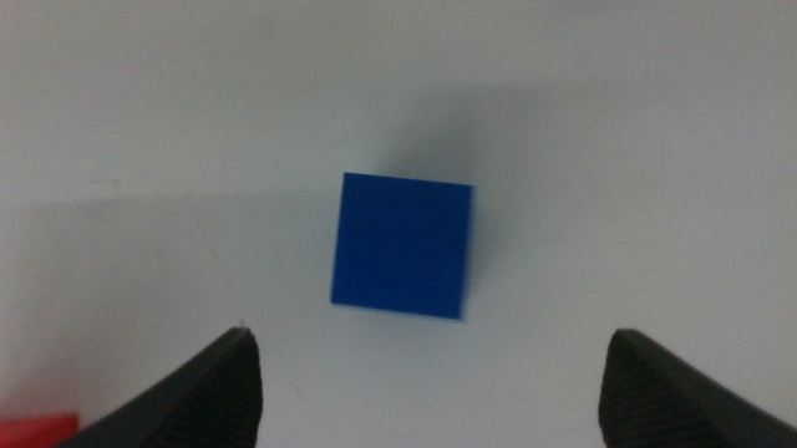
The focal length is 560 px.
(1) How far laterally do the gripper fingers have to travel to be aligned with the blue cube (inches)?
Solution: 0.2 in to the left
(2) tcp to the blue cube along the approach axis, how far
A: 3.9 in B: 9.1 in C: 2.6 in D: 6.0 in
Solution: A
